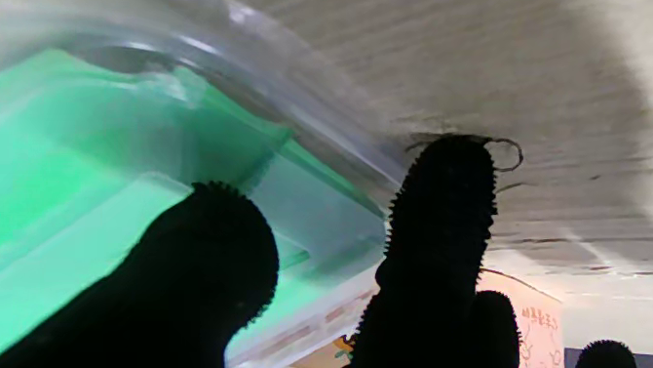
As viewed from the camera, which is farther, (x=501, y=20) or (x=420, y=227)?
(x=420, y=227)

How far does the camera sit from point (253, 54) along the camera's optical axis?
0.094 meters

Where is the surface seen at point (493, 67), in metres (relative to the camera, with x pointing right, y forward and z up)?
(0.026, 0.081, 0.018)

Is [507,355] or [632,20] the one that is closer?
[632,20]

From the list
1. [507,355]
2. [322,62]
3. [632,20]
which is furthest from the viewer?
[507,355]

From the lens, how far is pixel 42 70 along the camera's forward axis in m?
0.108

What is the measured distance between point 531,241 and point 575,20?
10.2 centimetres

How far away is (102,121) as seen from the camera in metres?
0.117

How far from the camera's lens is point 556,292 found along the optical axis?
21.9 cm

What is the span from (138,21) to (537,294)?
0.193 metres

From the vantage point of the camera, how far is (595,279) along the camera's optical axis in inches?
7.21

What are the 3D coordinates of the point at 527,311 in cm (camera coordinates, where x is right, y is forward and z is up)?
(8.9, 22.1, -5.6)

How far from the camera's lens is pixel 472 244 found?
9.3cm

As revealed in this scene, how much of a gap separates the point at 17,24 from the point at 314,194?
6.3cm

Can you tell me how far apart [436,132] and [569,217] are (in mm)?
54

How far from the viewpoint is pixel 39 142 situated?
0.125m

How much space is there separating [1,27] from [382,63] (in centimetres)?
6.3

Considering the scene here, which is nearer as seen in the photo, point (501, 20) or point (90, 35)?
point (501, 20)

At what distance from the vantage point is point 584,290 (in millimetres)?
203

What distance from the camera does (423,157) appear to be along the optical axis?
0.103 m

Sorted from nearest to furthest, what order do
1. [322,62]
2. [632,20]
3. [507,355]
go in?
[632,20] < [322,62] < [507,355]

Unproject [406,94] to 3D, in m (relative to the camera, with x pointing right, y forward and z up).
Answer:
(0.014, 0.094, 0.015)

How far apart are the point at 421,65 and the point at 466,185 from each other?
25 millimetres
